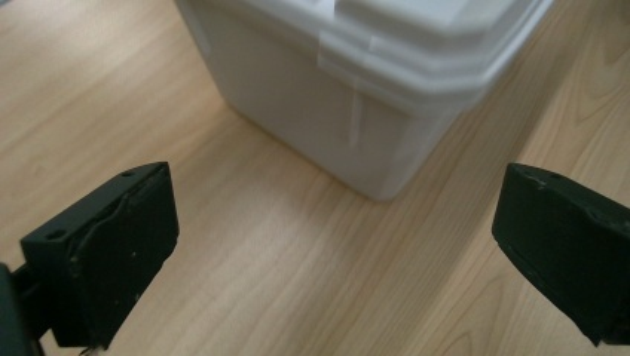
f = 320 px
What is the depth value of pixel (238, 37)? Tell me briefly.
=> 6.2in or so.
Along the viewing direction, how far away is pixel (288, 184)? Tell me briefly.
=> Close to 9.1in.
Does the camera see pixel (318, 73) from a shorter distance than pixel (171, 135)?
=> Yes
